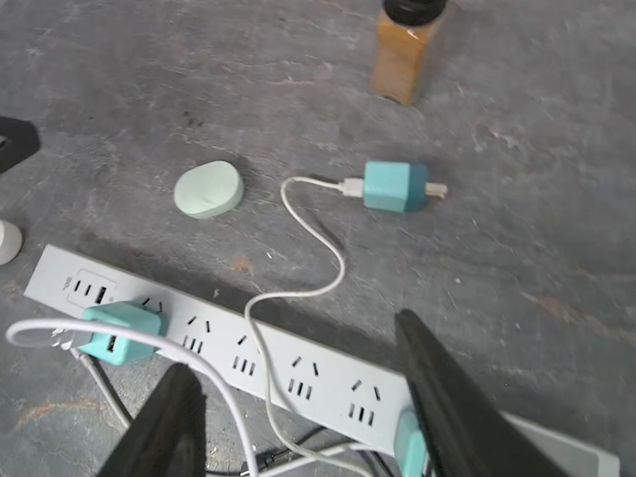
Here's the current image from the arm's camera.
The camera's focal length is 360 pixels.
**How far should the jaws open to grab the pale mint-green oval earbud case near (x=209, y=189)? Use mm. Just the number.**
64

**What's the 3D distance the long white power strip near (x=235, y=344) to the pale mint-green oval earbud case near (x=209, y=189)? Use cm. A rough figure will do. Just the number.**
13

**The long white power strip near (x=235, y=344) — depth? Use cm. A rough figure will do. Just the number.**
26

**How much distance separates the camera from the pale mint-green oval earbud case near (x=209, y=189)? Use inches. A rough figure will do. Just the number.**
13

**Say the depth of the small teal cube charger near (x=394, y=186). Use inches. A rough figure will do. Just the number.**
11

